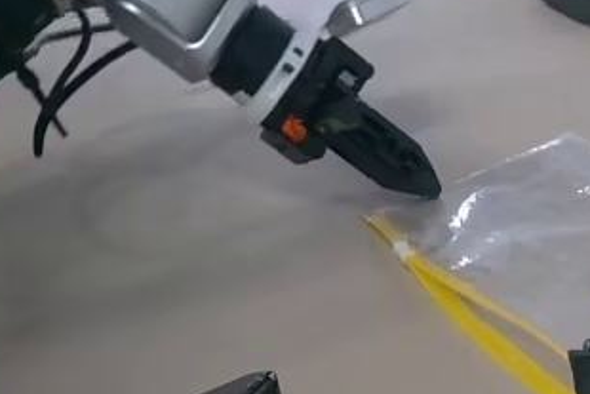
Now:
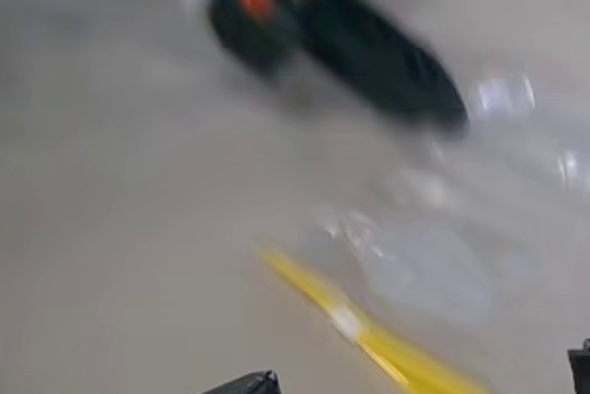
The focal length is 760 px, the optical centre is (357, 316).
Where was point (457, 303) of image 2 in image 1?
out of view
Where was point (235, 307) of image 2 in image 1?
out of view
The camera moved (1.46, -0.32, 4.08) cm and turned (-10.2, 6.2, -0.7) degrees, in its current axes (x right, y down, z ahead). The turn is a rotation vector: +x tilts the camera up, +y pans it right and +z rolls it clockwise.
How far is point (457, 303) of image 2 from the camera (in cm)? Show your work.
In image 1: out of view, so can't triangulate
Estimated depth: about 26.0 cm
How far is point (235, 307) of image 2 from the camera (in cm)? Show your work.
In image 1: out of view, so can't triangulate
Estimated depth: about 25.8 cm
